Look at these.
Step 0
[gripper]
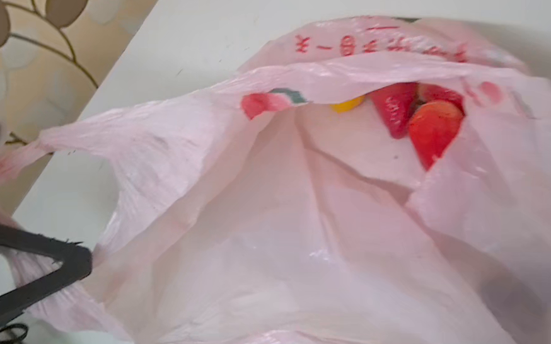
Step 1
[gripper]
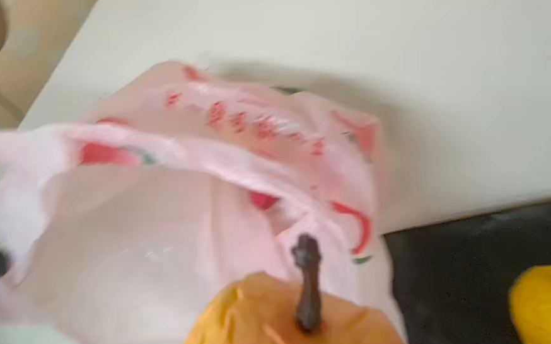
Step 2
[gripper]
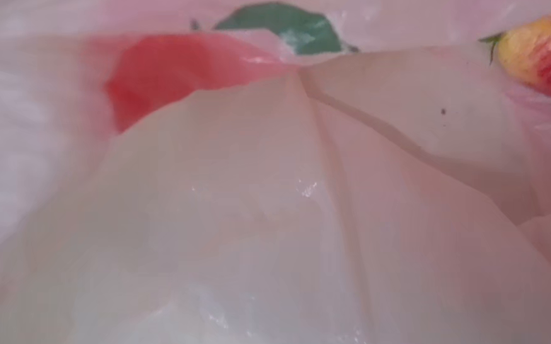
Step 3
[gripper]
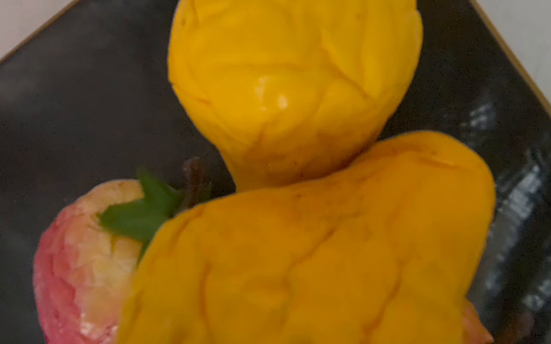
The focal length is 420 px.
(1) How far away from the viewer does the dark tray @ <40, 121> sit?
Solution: ~15.5 centimetres.
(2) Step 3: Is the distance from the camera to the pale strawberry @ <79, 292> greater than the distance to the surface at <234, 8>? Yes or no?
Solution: Yes.
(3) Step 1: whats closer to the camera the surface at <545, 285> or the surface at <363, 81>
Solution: The surface at <545, 285>.
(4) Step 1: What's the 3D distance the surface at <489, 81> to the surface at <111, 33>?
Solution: ~59.0 centimetres.
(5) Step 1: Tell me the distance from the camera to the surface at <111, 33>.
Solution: ~71.1 centimetres.
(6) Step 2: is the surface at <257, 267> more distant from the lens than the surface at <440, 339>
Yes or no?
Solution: Yes.
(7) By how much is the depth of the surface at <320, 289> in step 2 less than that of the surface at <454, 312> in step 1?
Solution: 11.1 centimetres.
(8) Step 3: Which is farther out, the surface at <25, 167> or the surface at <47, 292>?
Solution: The surface at <25, 167>.
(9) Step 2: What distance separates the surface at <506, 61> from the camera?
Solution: ~20.7 centimetres.
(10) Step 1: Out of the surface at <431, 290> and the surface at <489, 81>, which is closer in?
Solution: The surface at <431, 290>.
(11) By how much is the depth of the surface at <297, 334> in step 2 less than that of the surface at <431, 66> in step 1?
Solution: 22.1 centimetres.
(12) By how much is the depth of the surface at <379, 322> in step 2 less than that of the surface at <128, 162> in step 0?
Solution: 7.4 centimetres.
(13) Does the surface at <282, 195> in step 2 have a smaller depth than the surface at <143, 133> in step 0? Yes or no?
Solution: Yes.
